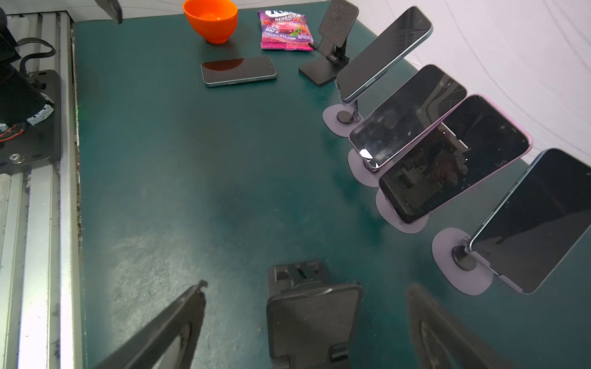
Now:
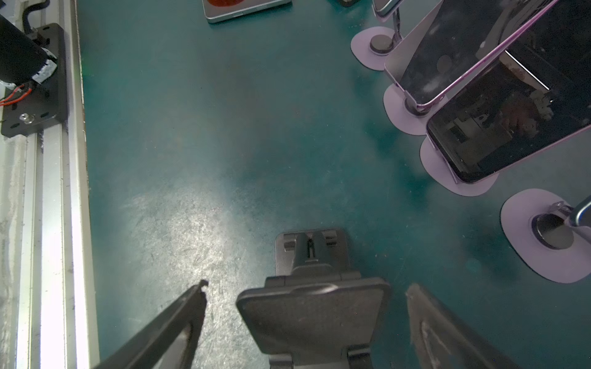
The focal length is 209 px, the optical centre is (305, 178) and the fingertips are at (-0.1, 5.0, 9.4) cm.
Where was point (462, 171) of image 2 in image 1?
[407, 213]
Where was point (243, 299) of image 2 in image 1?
[273, 301]
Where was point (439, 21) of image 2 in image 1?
[383, 114]
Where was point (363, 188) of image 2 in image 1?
[335, 227]
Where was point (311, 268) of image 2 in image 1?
[310, 283]
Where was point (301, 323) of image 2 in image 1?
[306, 322]
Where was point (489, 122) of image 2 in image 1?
[427, 172]
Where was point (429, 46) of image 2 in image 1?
[378, 129]
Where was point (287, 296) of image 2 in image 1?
[301, 297]
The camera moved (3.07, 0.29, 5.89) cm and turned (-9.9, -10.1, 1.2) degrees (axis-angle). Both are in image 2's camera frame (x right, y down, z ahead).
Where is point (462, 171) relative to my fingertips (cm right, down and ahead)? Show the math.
In image 1: (407, 213)
Lens distortion: small
With the camera's turn undone = (407, 213) rotated by (9.9, 10.1, -1.2) degrees = (456, 176)
Shift in x = 456 - 462 = -6 px, too small to triangulate
Depth ≈ 18.9 cm
Right of the camera = (x - centre x) * depth / focal length = (462 - 305) * 18.9 / 209 = 14.2 cm
Down from the camera = (y - centre y) * depth / focal length = (171 - 178) * 18.9 / 209 = -0.6 cm
From the fingertips = (right, down, depth) - fingertips = (14.2, -0.6, 18.9) - (-0.1, 5.0, 9.4) = (14.3, -5.6, 9.5) cm
Is that point where the fingertips would close? no
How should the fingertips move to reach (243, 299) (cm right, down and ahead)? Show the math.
In image 1: (273, 301)
Lens distortion: small
With the camera's turn undone = (273, 301) rotated by (9.9, 10.1, -1.2) degrees = (313, 256)
Shift in x = 313 - 243 = 70 px
Pixels from centre = 313 - 305 = 8 px
Depth = (focal length * move right - pixels from centre * move ahead) / shift = (209 * 3.07 - 8 * 5.89) / 70 = (641.63 - 47.12) / 70 = 594.51 / 70 = 8.5 cm
Right of the camera ≈ -2.6 cm
Down from the camera ≈ 4.7 cm
From the fingertips = (right, down, depth) - fingertips = (-2.6, 4.7, 8.5) - (-0.1, 5.0, 9.4) = (-2.5, -0.3, -0.9) cm
Is that point where the fingertips would close? maybe
